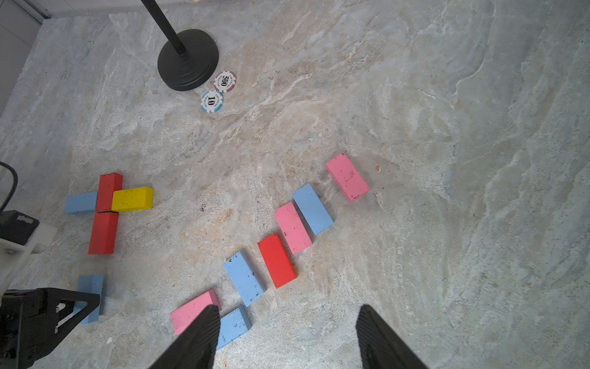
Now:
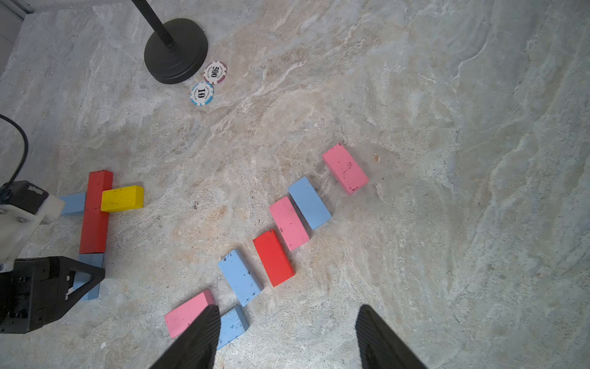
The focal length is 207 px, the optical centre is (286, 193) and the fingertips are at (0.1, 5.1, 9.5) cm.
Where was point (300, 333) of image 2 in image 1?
[300, 334]
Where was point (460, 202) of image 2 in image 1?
[456, 212]
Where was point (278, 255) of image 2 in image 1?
[281, 258]
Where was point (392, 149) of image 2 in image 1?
[393, 160]
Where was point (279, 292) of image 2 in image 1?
[282, 294]
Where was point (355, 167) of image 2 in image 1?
[357, 176]
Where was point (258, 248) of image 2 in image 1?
[262, 250]
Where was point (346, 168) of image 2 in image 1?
[348, 177]
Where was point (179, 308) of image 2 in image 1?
[185, 307]
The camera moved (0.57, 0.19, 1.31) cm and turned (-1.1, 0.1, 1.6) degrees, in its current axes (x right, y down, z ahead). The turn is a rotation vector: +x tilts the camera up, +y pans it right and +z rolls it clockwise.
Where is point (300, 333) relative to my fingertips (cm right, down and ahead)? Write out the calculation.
Same point in image 1: (300, 334)
Lens distortion: small
Corrected for the turn = (300, 334) rotated by (1.1, -0.1, -1.6) degrees = (303, 328)
Shift in y = 328 − 333 = -5 px, too small to triangulate
Depth ≈ 24.7 cm
Right of the camera ≈ 1.7 cm
Down from the camera ≈ 15.5 cm
From the fingertips = (right, down, depth) − fingertips = (1.7, 15.5, 24.7) − (0.1, 5.1, 9.5) = (1.6, 10.4, 15.2) cm
Would closing now pinch that exact spot? no
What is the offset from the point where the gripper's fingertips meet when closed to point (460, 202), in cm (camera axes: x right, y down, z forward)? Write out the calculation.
Same point in image 1: (456, 212)
Lens distortion: small
Corrected for the turn = (456, 212) rotated by (1.1, -0.1, -1.6) degrees = (456, 203)
Shift in x = 456 − 460 = -4 px, too small to triangulate
Depth ≈ 24.4 cm
Right of the camera ≈ 20.5 cm
Down from the camera ≈ 0.9 cm
From the fingertips = (right, down, depth) − fingertips = (20.5, 0.9, 24.4) − (0.1, 5.1, 9.5) = (20.4, -4.2, 14.9) cm
Would closing now pinch that exact spot? no
